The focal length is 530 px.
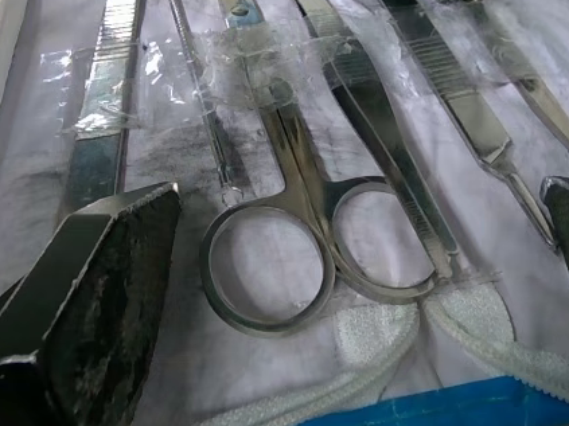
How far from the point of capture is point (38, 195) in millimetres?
105

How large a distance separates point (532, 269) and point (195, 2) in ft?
0.360

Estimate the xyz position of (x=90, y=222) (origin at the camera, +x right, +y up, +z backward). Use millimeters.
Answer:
(-27, -1, -75)

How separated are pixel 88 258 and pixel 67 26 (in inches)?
3.82

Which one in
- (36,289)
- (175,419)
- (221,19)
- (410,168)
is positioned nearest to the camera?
(36,289)

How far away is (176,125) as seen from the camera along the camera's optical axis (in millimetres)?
117

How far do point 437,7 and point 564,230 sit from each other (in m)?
0.075

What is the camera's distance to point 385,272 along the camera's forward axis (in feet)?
0.315

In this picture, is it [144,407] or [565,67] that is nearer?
[144,407]

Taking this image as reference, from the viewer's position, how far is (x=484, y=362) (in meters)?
0.087

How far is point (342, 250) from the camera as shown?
0.324 feet

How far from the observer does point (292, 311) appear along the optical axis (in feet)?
0.308

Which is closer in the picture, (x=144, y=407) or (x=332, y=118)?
(x=144, y=407)

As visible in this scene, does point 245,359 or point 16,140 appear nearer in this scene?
point 245,359

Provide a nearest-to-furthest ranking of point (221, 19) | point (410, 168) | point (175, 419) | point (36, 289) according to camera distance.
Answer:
point (36, 289) → point (175, 419) → point (410, 168) → point (221, 19)

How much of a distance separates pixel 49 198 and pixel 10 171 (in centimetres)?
1.2

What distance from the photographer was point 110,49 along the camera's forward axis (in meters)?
0.130

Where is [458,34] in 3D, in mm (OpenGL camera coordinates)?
(45, 46, -131)

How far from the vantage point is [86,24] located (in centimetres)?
13.8

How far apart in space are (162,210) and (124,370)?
28 mm

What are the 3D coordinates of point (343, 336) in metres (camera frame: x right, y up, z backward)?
(0.010, -0.020, -0.090)

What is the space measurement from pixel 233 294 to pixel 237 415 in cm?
2.0

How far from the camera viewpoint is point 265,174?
0.110 m
